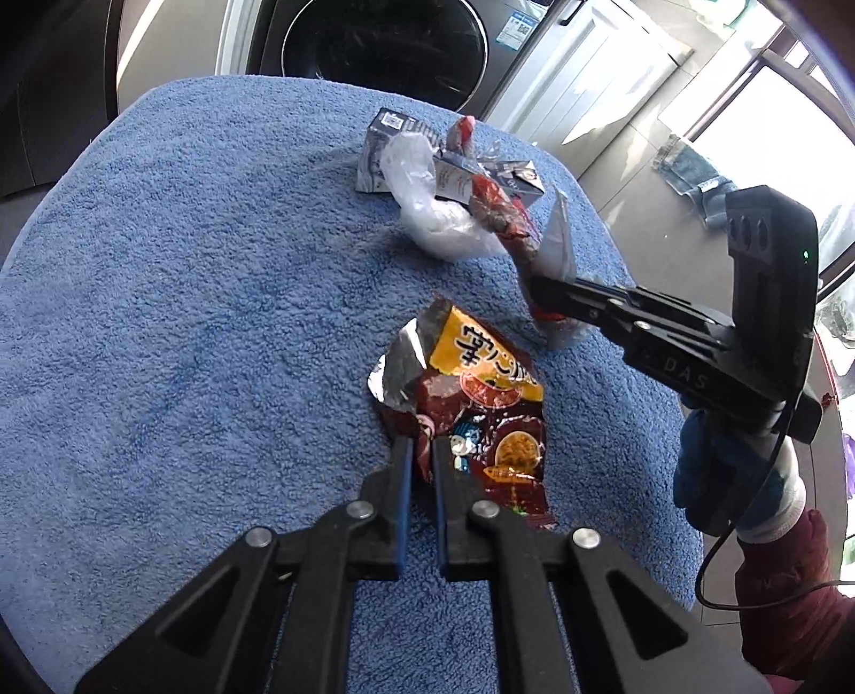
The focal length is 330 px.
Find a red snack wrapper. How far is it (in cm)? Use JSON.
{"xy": [449, 377], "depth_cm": 13.3}
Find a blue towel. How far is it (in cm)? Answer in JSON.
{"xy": [203, 297], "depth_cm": 13.0}
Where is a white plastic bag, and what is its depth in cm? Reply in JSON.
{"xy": [441, 227], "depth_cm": 17.0}
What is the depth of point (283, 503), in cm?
11.0
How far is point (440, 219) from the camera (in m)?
0.169
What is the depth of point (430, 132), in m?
0.181
